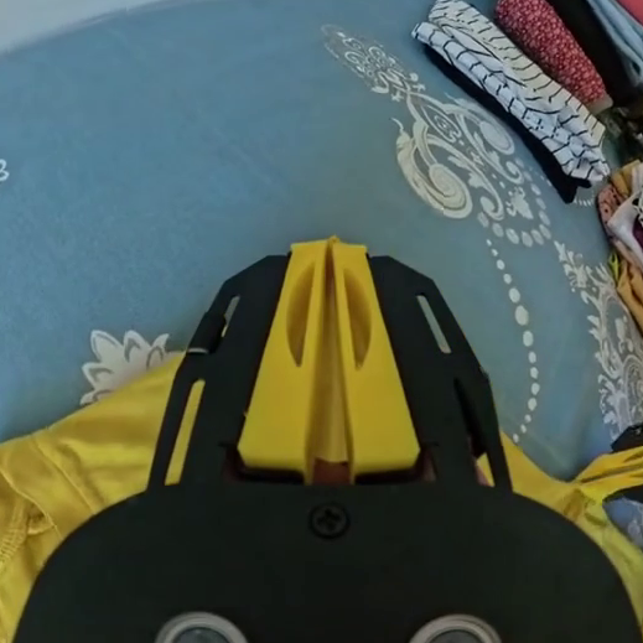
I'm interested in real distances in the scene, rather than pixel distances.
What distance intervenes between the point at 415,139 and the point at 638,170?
601 mm

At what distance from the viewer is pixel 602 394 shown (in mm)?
347

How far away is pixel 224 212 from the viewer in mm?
231

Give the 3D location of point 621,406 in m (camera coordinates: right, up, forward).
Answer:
(0.396, -0.134, 0.358)

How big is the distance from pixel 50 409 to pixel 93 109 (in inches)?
8.71

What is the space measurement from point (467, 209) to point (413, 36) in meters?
0.343

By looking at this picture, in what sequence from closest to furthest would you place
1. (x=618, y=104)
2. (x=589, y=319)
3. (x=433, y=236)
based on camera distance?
(x=433, y=236), (x=589, y=319), (x=618, y=104)

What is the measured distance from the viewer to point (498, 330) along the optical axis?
0.302 meters

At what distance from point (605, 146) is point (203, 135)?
98.2 centimetres

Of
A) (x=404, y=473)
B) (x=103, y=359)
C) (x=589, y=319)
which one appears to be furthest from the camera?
(x=589, y=319)

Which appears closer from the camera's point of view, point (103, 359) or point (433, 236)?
point (103, 359)

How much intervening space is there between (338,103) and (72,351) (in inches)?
12.52

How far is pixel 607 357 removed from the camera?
37.0 centimetres

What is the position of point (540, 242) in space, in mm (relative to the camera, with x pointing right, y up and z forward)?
(272, 89, 371)

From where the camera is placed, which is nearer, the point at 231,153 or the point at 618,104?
the point at 231,153

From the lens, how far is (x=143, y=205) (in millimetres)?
209

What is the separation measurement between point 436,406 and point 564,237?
469mm

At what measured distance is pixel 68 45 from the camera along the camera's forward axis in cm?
20.3

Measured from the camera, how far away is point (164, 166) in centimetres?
22.1

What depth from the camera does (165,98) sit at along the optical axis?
0.232 metres

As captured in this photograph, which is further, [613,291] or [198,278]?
[613,291]

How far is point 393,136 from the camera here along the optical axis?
32.1 centimetres

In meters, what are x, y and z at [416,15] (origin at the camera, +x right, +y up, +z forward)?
(0.174, 0.544, 0.451)
